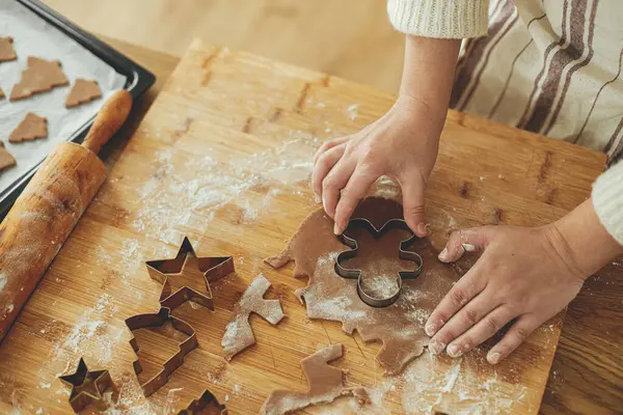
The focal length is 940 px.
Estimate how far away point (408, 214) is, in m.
0.892
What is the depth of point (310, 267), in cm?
89.2
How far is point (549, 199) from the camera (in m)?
0.934
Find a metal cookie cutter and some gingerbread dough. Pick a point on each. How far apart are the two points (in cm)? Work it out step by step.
Metal cookie cutter: pixel (172, 359), depth ≈ 82.7 cm
Gingerbread dough: pixel (374, 266), depth ≈ 89.0 cm
Offset across the image ≈ 19.8 cm
Depth offset = 89.0 - 82.7 = 6.3 cm
Distance = √(offset across the image² + depth offset²) = √(19.8² + 6.3²) = 20.8 cm
